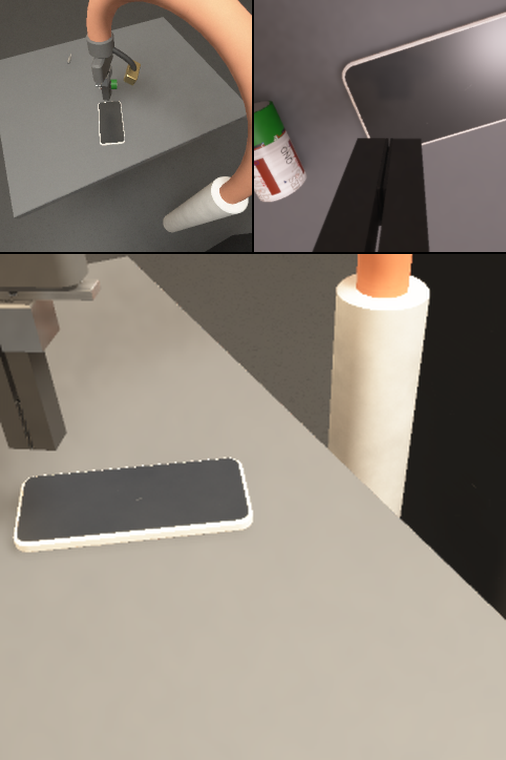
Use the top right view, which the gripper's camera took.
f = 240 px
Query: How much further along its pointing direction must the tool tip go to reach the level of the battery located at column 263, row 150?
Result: 2.8 centimetres
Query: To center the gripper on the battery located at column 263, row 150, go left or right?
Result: Left
